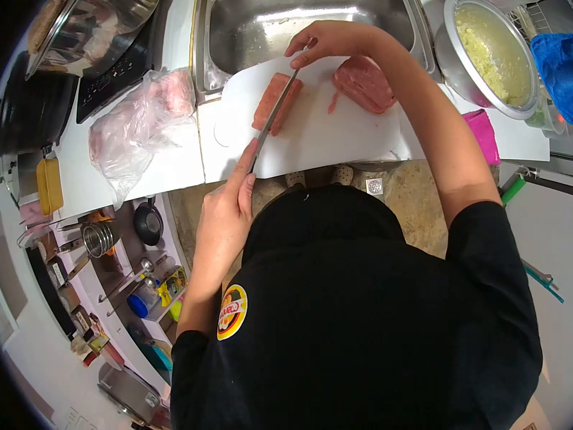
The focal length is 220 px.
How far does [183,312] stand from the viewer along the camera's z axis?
0.292m

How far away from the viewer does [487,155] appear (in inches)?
11.18

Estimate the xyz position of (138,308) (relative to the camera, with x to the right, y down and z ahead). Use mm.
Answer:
(-896, 552, 1009)

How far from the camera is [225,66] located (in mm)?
403

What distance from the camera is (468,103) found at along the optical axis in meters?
0.267

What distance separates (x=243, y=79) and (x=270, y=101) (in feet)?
0.310

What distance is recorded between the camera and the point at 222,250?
253 mm

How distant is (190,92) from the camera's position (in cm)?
31.0

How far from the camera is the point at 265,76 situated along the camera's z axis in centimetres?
31.2

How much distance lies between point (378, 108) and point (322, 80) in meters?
0.101

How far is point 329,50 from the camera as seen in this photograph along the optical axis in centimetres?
20.8

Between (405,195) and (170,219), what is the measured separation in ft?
4.916

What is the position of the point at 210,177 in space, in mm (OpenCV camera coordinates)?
(-139, -67, 379)

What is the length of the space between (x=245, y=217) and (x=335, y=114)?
0.211m

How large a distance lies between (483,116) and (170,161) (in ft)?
2.029

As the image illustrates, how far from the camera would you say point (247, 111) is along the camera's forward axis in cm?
33.5

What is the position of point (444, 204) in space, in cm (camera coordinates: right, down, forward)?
(19.3, -1.2, 21.9)
